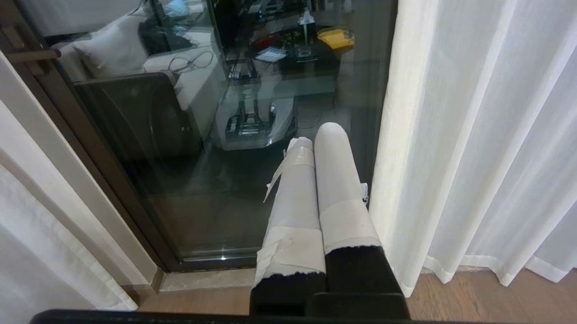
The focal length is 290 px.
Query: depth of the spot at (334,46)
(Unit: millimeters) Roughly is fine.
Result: 758
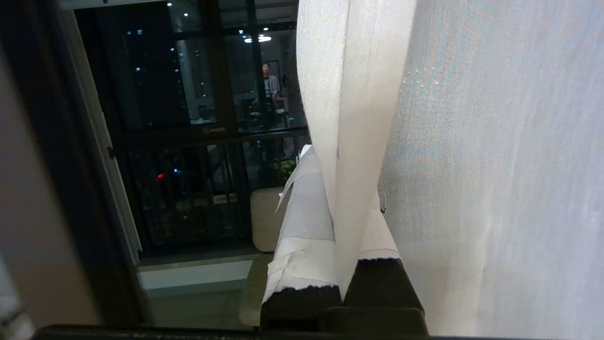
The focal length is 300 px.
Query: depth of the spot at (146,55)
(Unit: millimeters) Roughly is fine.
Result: 1851
